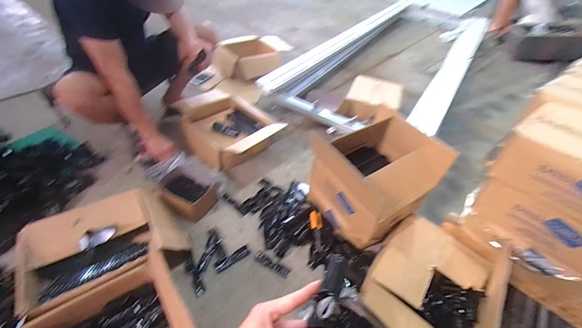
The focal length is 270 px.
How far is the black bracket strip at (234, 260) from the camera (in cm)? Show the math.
Edges: (214, 269), (249, 249)
Real span ≈ 13.7 cm
Apparent span = √((249 - 214)² + (269 - 249)²) = 40 px
Distance from the camera = focal length × real span / apparent span = 270 × 13.7 / 40 = 92.5 cm
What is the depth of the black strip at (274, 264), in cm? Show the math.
Edges: (255, 254), (289, 275)
Real span ≈ 13.3 cm
Apparent span = √((289 - 255)² + (275 - 254)²) = 40 px
Distance from the camera = focal length × real span / apparent span = 270 × 13.3 / 40 = 89.8 cm
